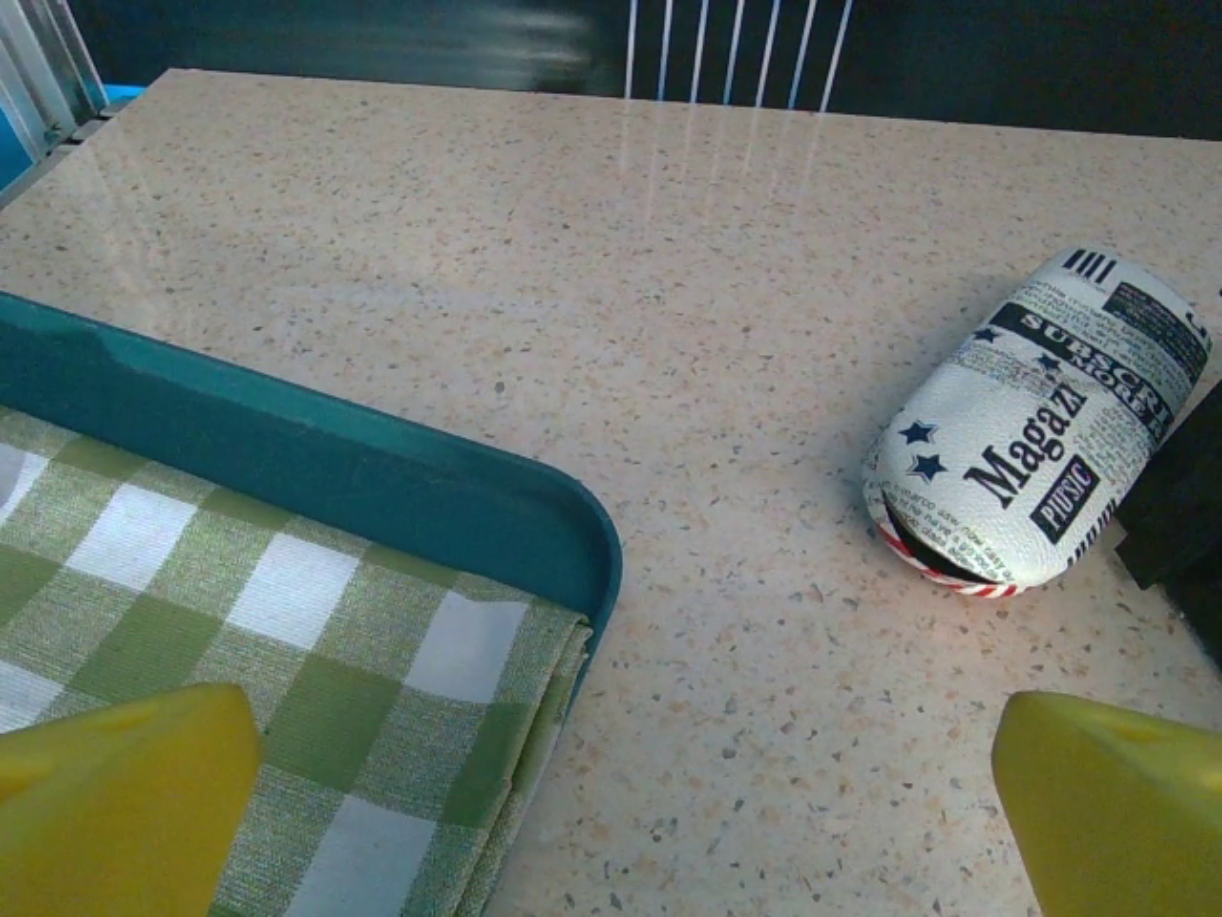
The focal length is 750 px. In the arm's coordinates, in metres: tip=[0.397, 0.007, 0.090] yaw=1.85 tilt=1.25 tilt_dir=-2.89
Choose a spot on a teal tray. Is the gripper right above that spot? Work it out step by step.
Teal tray: pixel (327, 461)
Spot straight below the gripper: (593, 899)
Error right in the picture ~ -0.082 m
Error up in the picture ~ 0.110 m
Picture right, in the arm's axes = (cos(yaw), sin(yaw)) = (cos(1.85), sin(1.85)) = (-0.276, 0.961)
Picture up, in the arm's axes = (-sin(yaw), cos(yaw)) = (-0.961, -0.276)
Move = error right * picture right + error up * picture up = -0.082 * (-0.276, 0.961) + 0.110 * (-0.961, -0.276) = (-0.083, -0.109) m
New position = tip + move = (0.397, 0.007) + (-0.083, -0.109) = (0.314, -0.102) m
Distance to move = sqrt((-0.083)**2 + (-0.109)**2) = 0.137 m
Lined up (within 0.02 m)? 0.137 >= 0.02, so no
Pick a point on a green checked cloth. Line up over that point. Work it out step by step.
Green checked cloth: pixel (231, 633)
Spot straight below the gripper: (593, 899)
Error right in the picture ~ -0.087 m
Error up in the picture ~ 0.051 m
Picture right, in the arm's axes = (cos(yaw), sin(yaw)) = (cos(1.85), sin(1.85)) = (-0.276, 0.961)
Picture up, in the arm's axes = (-sin(yaw), cos(yaw)) = (-0.961, -0.276)
Move = error right * picture right + error up * picture up = -0.087 * (-0.276, 0.961) + 0.051 * (-0.961, -0.276) = (-0.025, -0.098) m
New position = tip + move = (0.397, 0.007) + (-0.025, -0.098) = (0.372, -0.091) m
Distance to move = sqrt((-0.025)**2 + (-0.098)**2) = 0.101 m
Lined up before moving (within 0.02 m)? 0.101 >= 0.02, so no
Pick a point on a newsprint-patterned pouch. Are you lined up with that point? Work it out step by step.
Newsprint-patterned pouch: pixel (1032, 449)
Spot straight below the gripper: (593, 899)
Error right in the picture ~ 0.109 m
Error up in the picture ~ 0.096 m
Picture right, in the arm's axes = (cos(yaw), sin(yaw)) = (cos(1.85), sin(1.85)) = (-0.276, 0.961)
Picture up, in the arm's axes = (-sin(yaw), cos(yaw)) = (-0.961, -0.276)
Move = error right * picture right + error up * picture up = 0.109 * (-0.276, 0.961) + 0.096 * (-0.961, -0.276) = (-0.122, 0.078) m
New position = tip + move = (0.397, 0.007) + (-0.122, 0.078) = (0.275, 0.085) m
Distance to move = sqrt((-0.122)**2 + 0.078**2) = 0.145 m
Lined up (within 0.02 m)? 0.145 >= 0.02, so no
